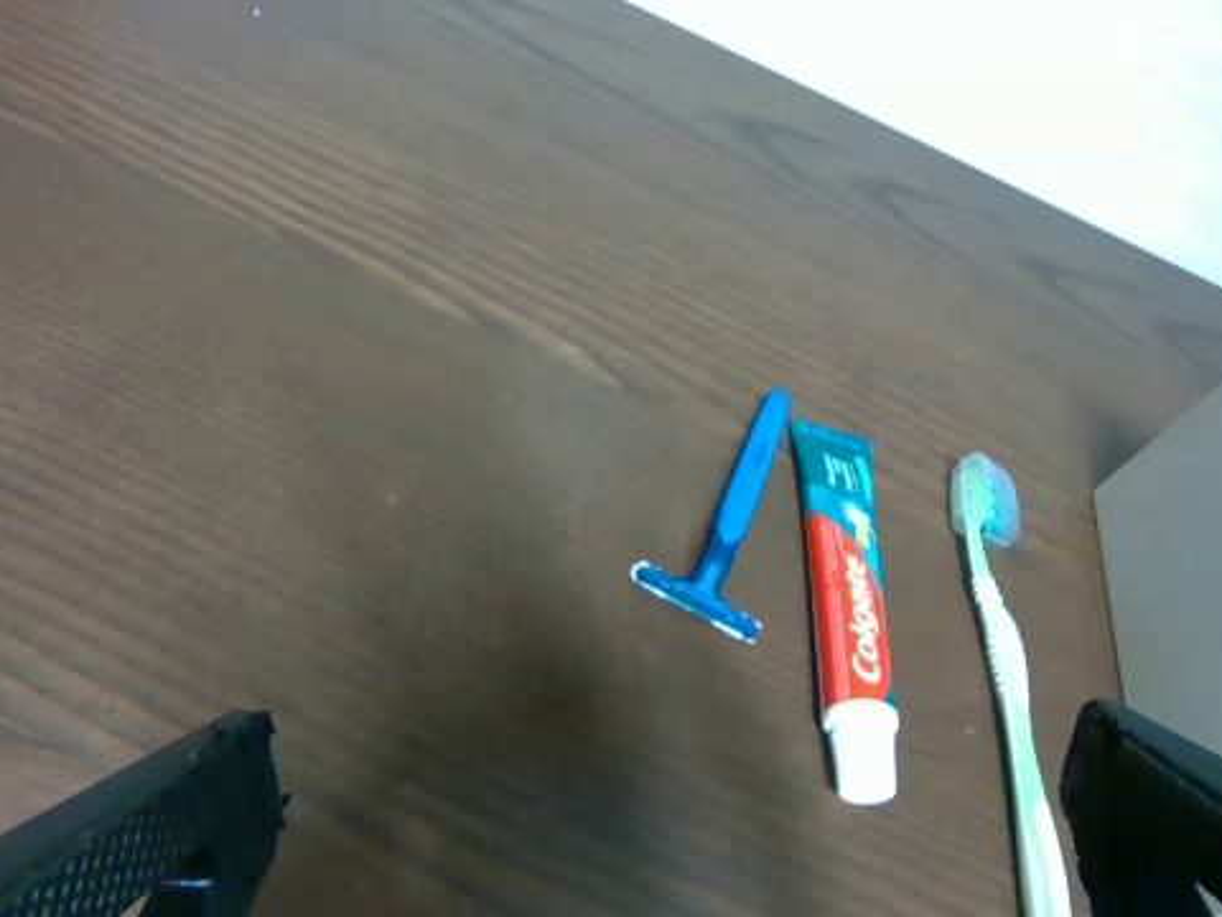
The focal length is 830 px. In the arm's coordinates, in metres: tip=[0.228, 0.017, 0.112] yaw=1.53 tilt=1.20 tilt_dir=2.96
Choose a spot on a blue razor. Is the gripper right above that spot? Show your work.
Blue razor: pixel (691, 594)
Where the gripper would land: below the picture
Error right in the picture ~ 0.056 m
Error up in the picture ~ 0.103 m
Picture right, in the arm's axes = (cos(yaw), sin(yaw)) = (cos(1.53), sin(1.53)) = (0.041, 0.999)
Picture up, in the arm's axes = (-sin(yaw), cos(yaw)) = (-0.999, 0.041)
Move = error right * picture right + error up * picture up = 0.056 * (0.041, 0.999) + 0.103 * (-0.999, 0.041) = (-0.101, 0.060) m
Goal = tip + move = (0.228, 0.017) + (-0.101, 0.060) = (0.127, 0.077) m
Distance to move = sqrt((-0.101)**2 + 0.060**2) = 0.117 m
Lined up (within 0.02 m)? 0.117 >= 0.02, so no
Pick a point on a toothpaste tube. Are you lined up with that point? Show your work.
Toothpaste tube: pixel (833, 454)
Where the gripper would land: below the picture
Error right in the picture ~ 0.114 m
Error up in the picture ~ 0.175 m
Picture right, in the arm's axes = (cos(yaw), sin(yaw)) = (cos(1.53), sin(1.53)) = (0.041, 0.999)
Picture up, in the arm's axes = (-sin(yaw), cos(yaw)) = (-0.999, 0.041)
Move = error right * picture right + error up * picture up = 0.114 * (0.041, 0.999) + 0.175 * (-0.999, 0.041) = (-0.170, 0.121) m
Goal = tip + move = (0.228, 0.017) + (-0.170, 0.121) = (0.058, 0.138) m
Distance to move = sqrt((-0.170)**2 + 0.121**2) = 0.209 m
Lined up (within 0.02 m)? 0.209 >= 0.02, so no
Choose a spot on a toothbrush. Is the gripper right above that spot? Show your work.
Toothbrush: pixel (986, 518)
Where the gripper would land: below the picture
Error right in the picture ~ 0.178 m
Error up in the picture ~ 0.159 m
Picture right, in the arm's axes = (cos(yaw), sin(yaw)) = (cos(1.53), sin(1.53)) = (0.041, 0.999)
Picture up, in the arm's axes = (-sin(yaw), cos(yaw)) = (-0.999, 0.041)
Move = error right * picture right + error up * picture up = 0.178 * (0.041, 0.999) + 0.159 * (-0.999, 0.041) = (-0.152, 0.184) m
Goal = tip + move = (0.228, 0.017) + (-0.152, 0.184) = (0.076, 0.201) m
Distance to move = sqrt((-0.152)**2 + 0.184**2) = 0.239 m
Lined up (within 0.02 m)? 0.239 >= 0.02, so no
